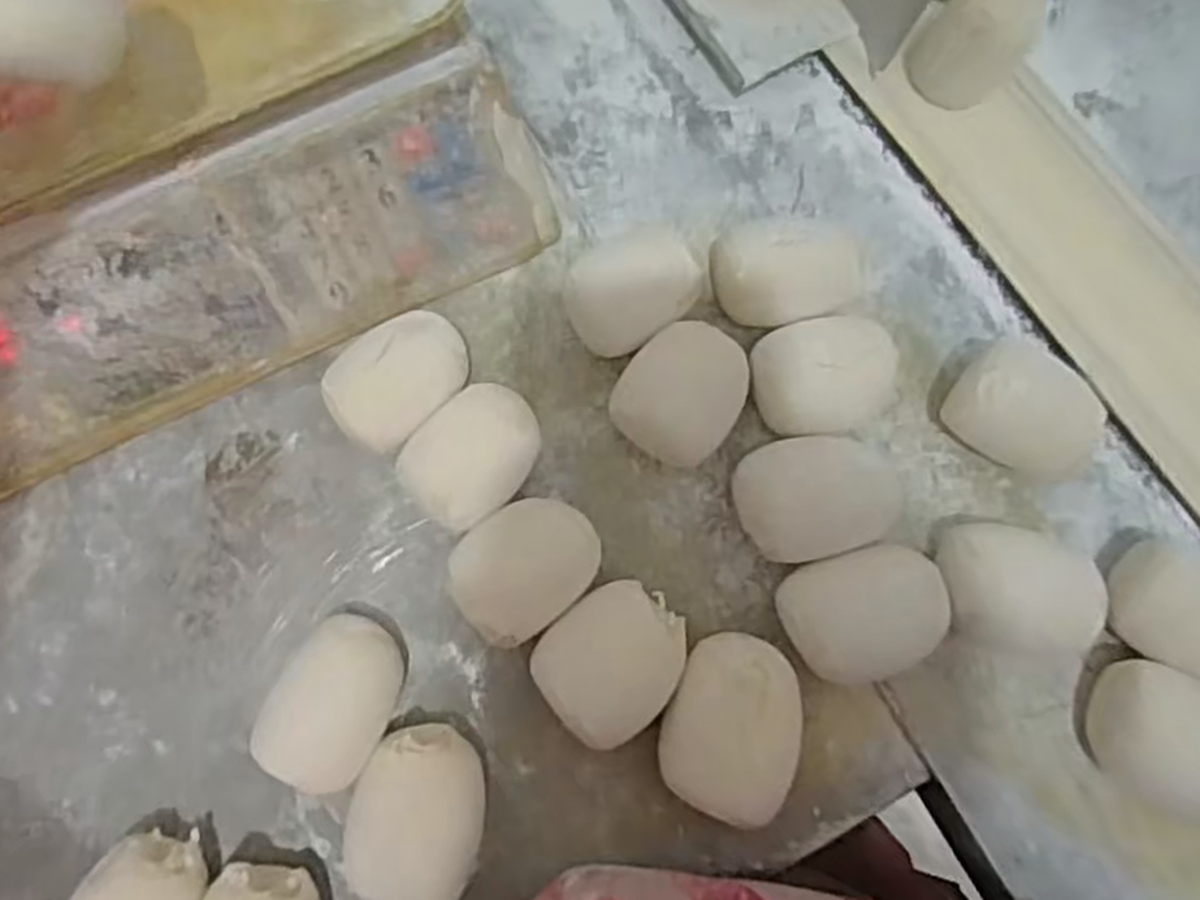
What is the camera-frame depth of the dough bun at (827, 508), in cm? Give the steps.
Opposite edges: (732, 500), (903, 500)
Real size across the line of sight ≈ 7.4 cm
Size in pixels = 903 − 732 = 171 px
Focal length ≈ 890 px
Depth = focal length × real size ÷ size in pixels = 890 × 7.4 ÷ 171 = 38.5 cm
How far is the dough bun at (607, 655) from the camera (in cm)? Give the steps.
Opposite edges: (563, 725), (682, 617)
Real size across the line of sight ≈ 6.6 cm
Size in pixels = √((682 − 563)² + (725 − 617)²) = 161 px
Depth = focal length × real size ÷ size in pixels = 890 × 6.6 ÷ 161 = 36.5 cm
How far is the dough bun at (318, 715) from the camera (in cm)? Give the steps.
Opposite edges: (379, 622), (282, 783)
Real size across the line of sight ≈ 7.9 cm
Size in pixels = √((379 − 282)² + (783 − 622)²) = 188 px
Depth = focal length × real size ÷ size in pixels = 890 × 7.9 ÷ 188 = 37.4 cm
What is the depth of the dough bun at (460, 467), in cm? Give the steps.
Opposite edges: (416, 505), (528, 403)
Real size across the line of sight ≈ 6.7 cm
Size in pixels = √((528 − 416)² + (505 − 403)²) = 151 px
Depth = focal length × real size ÷ size in pixels = 890 × 6.7 ÷ 151 = 39.5 cm
